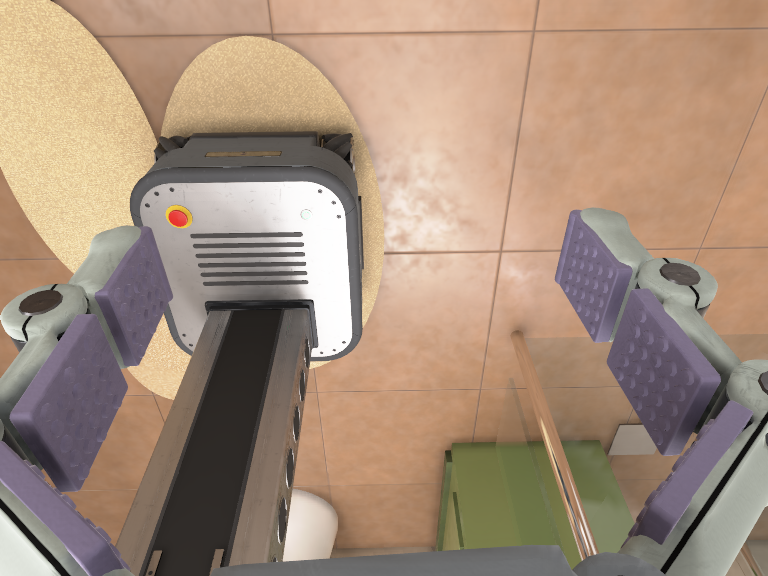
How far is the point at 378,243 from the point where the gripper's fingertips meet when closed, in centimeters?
113.4

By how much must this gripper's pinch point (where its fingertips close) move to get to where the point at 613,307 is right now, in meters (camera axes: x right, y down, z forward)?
(0.058, 0.014, -0.021)

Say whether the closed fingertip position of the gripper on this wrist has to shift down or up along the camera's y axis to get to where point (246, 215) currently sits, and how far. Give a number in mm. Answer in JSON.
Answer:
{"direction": "up", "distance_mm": 122}

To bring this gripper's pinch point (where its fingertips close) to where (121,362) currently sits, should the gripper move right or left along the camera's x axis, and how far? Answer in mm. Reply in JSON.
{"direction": "left", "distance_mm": 56}

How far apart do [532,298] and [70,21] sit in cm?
118.9

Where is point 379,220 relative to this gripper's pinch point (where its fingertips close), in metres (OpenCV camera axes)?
(-0.006, -0.150, 1.091)

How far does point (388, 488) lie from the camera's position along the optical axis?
190.2cm

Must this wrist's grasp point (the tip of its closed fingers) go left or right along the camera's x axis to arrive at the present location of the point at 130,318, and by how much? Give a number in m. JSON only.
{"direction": "left", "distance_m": 0.052}

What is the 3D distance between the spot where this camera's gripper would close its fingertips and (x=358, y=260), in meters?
0.878

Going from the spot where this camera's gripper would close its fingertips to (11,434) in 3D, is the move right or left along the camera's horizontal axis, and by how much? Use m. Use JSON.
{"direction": "left", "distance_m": 0.060}

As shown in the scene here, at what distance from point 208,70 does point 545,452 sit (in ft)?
4.857

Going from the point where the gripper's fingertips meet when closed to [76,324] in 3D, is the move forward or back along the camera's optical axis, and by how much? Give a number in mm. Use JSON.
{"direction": "back", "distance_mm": 40}

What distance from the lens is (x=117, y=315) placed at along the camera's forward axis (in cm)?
11.2

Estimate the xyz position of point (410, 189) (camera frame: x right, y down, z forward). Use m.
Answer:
(0.061, -0.226, 1.190)

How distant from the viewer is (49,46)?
994 mm

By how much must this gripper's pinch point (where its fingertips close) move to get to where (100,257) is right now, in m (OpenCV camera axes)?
(-0.059, 0.003, -0.022)

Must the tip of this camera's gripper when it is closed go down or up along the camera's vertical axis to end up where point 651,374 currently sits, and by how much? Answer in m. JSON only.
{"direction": "down", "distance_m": 0.027}

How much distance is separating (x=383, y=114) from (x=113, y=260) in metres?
1.036

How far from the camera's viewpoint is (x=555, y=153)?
1.144 metres

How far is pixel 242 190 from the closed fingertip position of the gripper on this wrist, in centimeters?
82.9
